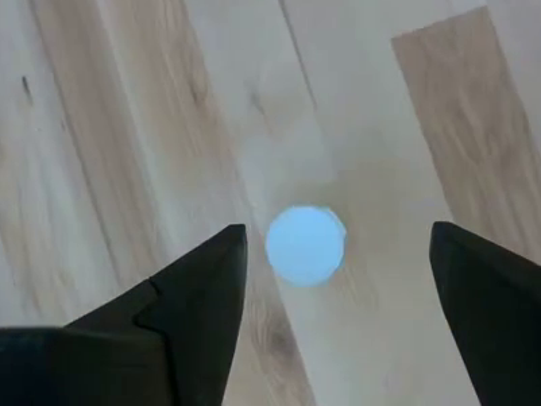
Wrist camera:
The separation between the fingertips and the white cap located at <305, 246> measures 38 mm.
